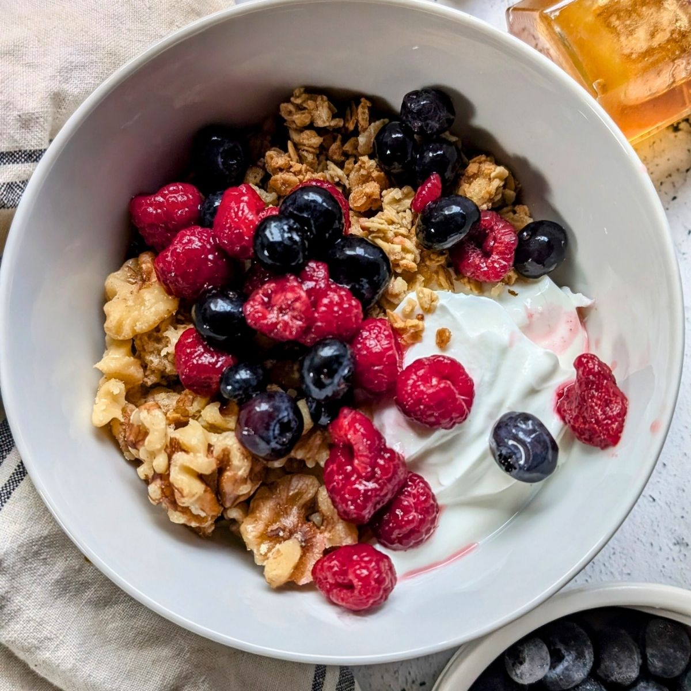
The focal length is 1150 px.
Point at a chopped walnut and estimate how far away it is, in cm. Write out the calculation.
Pixel: (292, 528)
Edge pixels: (269, 583), (315, 478)
Span in pixels = √((315 - 269)² + (583 - 478)²) = 115 px
Physical span ≈ 2.7 cm
Depth = focal length · physical span / span in pixels = 1150 · 2.7 / 115 = 27.0 cm
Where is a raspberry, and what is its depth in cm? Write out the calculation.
Pixel: (360, 469)
Edge pixels: (353, 410), (367, 521)
Span in pixels = √((367 - 353)² + (521 - 410)²) = 112 px
Physical span ≈ 2.5 cm
Depth = focal length · physical span / span in pixels = 1150 · 2.5 / 112 = 25.7 cm
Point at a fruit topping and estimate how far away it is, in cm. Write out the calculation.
Pixel: (593, 403)
Edge pixels: (583, 353), (602, 448)
Span in pixels = √((602 - 583)² + (448 - 353)²) = 97 px
Physical span ≈ 2.2 cm
Depth = focal length · physical span / span in pixels = 1150 · 2.2 / 97 = 26.1 cm
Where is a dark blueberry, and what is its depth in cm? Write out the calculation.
Pixel: (360, 268)
Edge pixels: (338, 241), (380, 296)
Span in pixels = √((380 - 338)² + (296 - 241)²) = 69 px
Physical span ≈ 1.6 cm
Depth = focal length · physical span / span in pixels = 1150 · 1.6 / 69 = 26.7 cm
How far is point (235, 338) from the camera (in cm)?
26.5
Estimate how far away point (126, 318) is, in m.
0.271
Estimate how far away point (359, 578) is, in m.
0.261
